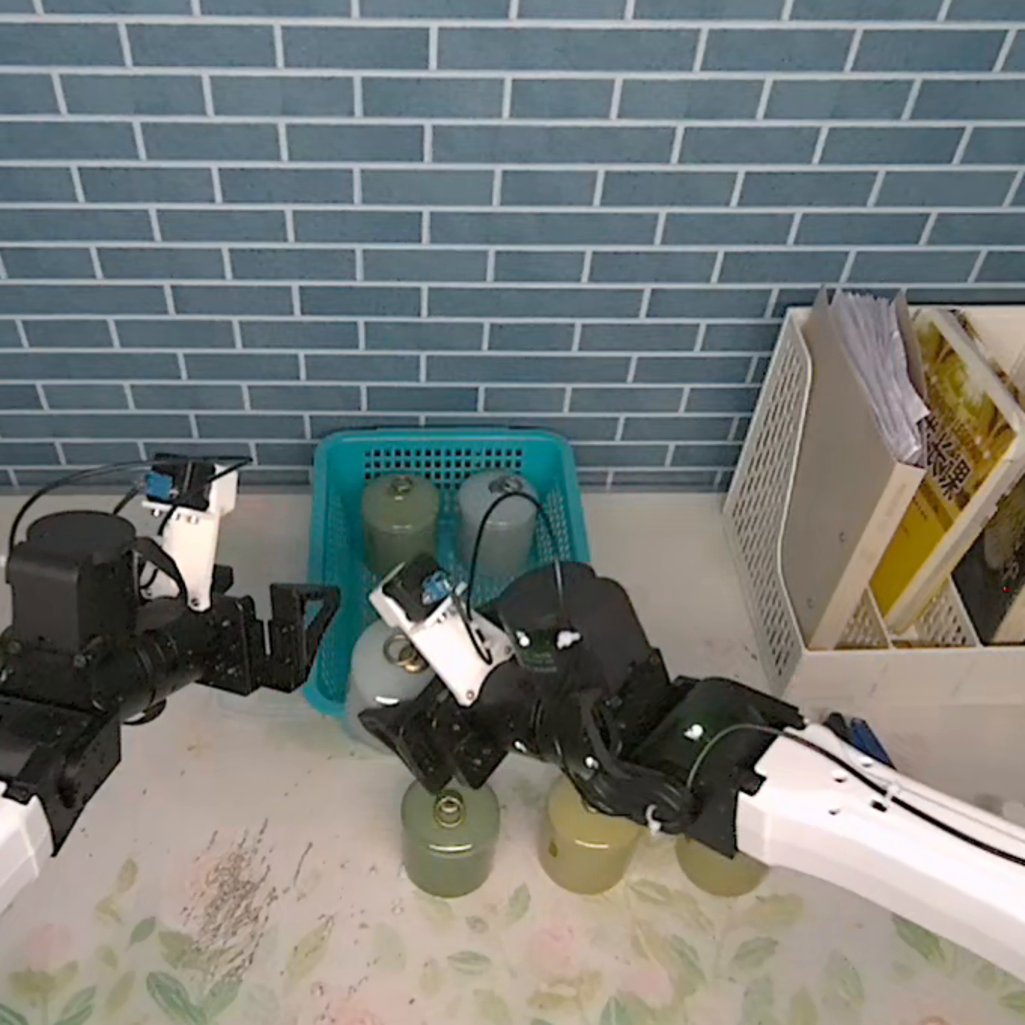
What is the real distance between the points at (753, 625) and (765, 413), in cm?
21.4
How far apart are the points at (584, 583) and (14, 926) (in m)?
0.601
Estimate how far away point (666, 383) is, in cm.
116.1
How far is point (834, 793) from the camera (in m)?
0.534
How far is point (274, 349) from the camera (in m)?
1.130
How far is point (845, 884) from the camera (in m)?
0.540
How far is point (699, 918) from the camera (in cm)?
92.8
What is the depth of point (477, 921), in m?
0.923
